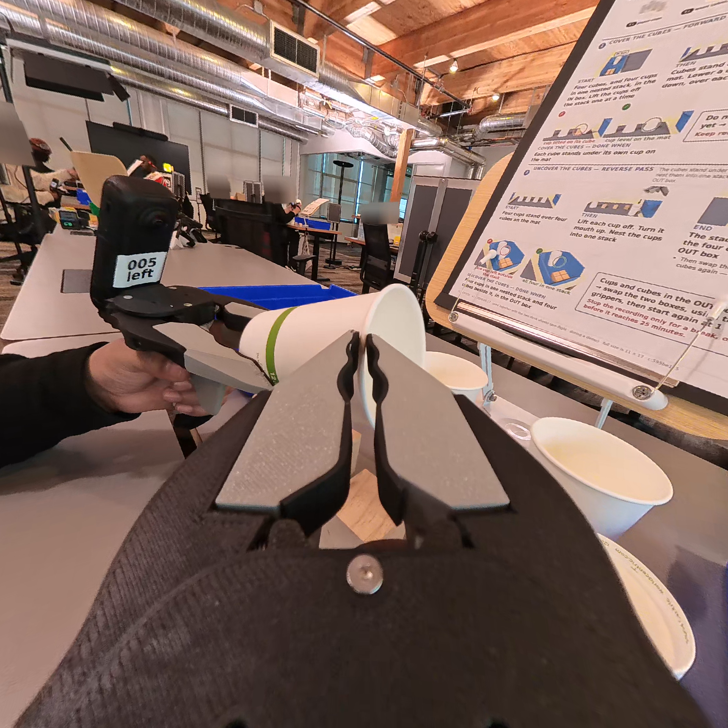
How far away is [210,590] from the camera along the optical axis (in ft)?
0.16

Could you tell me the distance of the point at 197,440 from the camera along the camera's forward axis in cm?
33.5

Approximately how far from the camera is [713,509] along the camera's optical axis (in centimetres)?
35.3

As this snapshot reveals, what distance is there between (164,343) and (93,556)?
0.16 m

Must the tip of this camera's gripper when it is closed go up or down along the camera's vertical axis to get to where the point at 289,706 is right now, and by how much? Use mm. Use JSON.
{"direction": "down", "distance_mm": 57}

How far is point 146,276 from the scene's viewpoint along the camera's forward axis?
0.25m

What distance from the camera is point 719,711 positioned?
0.19m

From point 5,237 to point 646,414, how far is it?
186.64 inches

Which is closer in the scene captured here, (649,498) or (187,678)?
(187,678)

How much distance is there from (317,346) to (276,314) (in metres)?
0.05

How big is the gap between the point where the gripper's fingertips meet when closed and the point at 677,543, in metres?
0.40

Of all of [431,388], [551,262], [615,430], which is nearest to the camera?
[431,388]

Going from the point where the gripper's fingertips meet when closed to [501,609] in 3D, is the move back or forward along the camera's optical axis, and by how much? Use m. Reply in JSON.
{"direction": "back", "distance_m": 0.107}

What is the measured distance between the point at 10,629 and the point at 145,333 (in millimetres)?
186

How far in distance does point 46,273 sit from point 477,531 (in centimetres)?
114.0

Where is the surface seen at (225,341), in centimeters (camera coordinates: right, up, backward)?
(-12.7, 2.1, -27.9)

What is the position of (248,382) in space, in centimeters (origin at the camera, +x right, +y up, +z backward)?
(-7.3, -1.2, -19.3)

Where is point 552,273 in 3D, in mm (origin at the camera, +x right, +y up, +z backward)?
(200, 96, -324)

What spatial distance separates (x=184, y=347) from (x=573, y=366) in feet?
1.04

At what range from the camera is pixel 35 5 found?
3.61m

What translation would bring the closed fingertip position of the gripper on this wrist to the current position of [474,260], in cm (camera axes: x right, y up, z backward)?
(14.2, 11.8, -23.9)

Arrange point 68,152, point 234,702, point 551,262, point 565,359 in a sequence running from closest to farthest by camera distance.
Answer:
point 234,702
point 565,359
point 551,262
point 68,152

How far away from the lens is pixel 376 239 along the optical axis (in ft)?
9.74

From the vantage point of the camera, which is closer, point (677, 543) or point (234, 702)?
point (234, 702)

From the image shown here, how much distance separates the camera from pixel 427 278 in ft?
3.12

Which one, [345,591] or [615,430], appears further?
[615,430]

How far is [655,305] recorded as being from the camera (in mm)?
263
